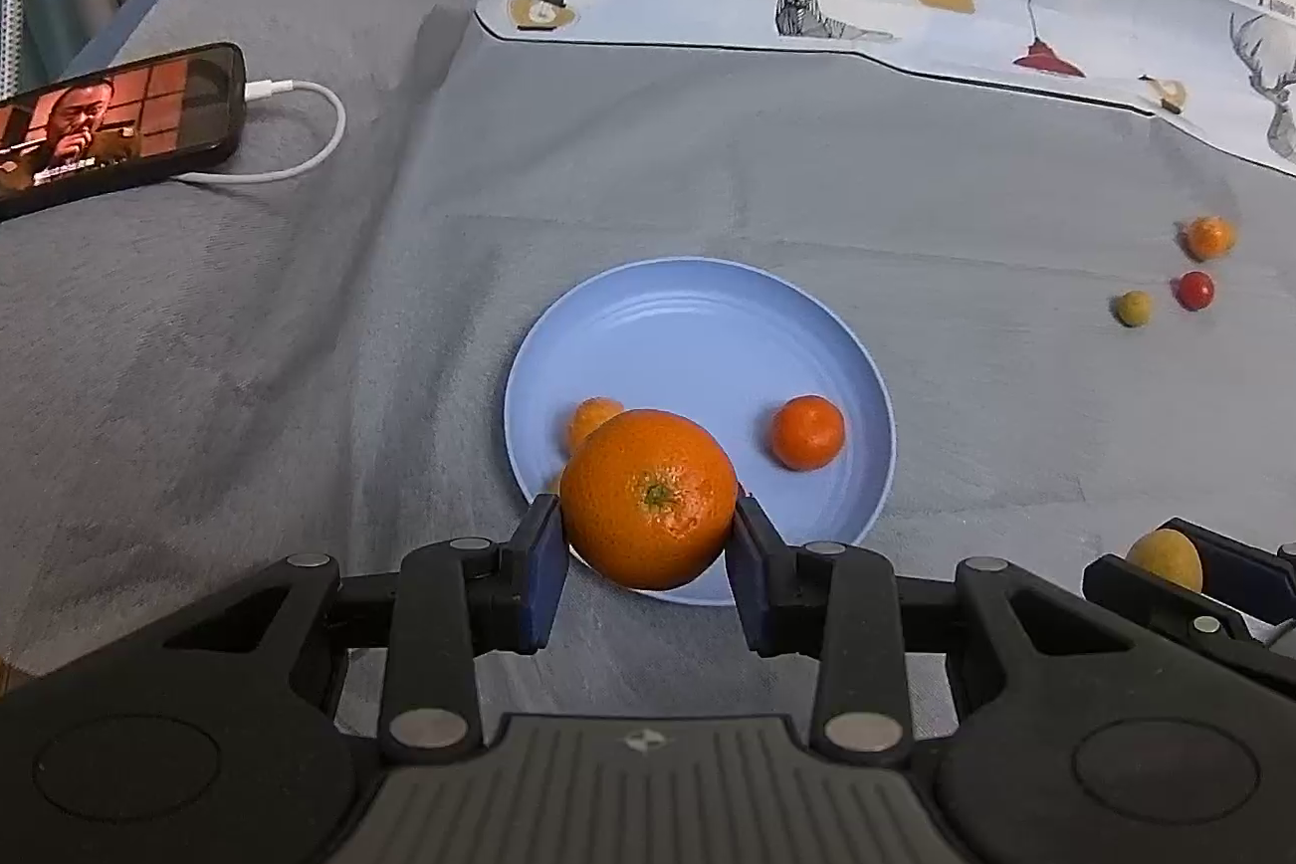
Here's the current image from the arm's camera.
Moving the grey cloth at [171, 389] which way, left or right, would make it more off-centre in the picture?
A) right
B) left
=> B) left
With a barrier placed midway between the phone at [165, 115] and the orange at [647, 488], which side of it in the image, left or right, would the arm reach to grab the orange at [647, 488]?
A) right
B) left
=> A) right
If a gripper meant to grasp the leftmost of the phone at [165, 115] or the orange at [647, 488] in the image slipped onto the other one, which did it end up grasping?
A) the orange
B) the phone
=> A) the orange
